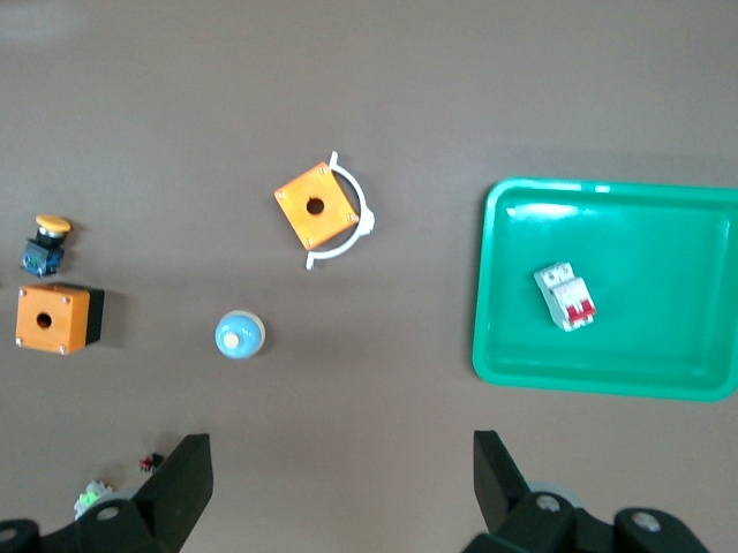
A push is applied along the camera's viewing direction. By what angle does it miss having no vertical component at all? about 82 degrees
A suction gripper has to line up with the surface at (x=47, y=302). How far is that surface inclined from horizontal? about 1 degree
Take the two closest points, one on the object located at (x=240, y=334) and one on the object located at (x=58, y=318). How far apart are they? about 17.2 centimetres
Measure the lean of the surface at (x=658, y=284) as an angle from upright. about 90 degrees
